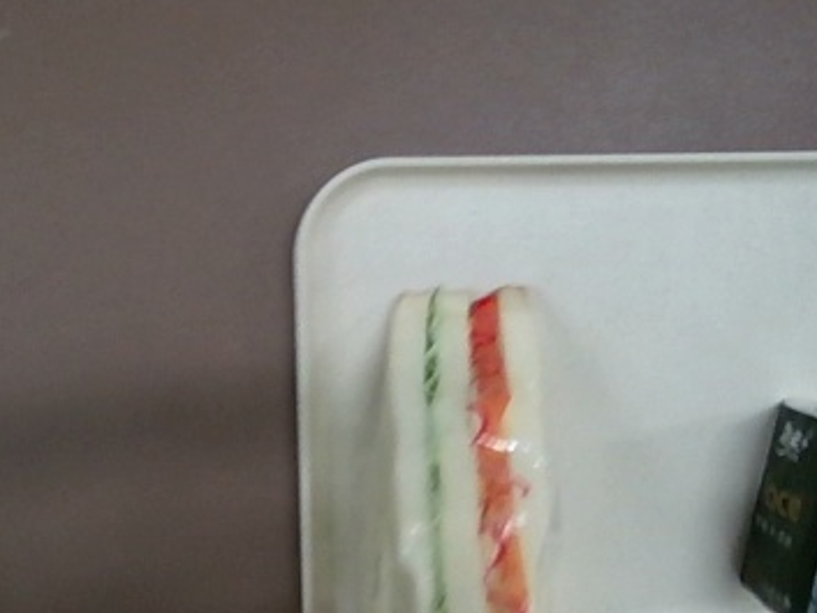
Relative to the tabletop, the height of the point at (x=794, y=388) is 0.0 centimetres.
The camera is 34.3 centimetres above the tabletop.
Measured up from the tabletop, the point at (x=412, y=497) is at 6.3 centimetres.
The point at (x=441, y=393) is 4.8 centimetres above the tabletop.
